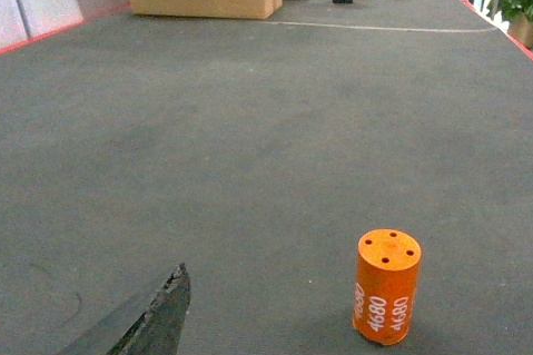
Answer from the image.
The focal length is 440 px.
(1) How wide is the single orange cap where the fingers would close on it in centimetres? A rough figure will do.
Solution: around 4 cm
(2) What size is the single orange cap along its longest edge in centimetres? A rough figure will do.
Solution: around 9 cm
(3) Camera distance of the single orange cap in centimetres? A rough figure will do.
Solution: around 31 cm
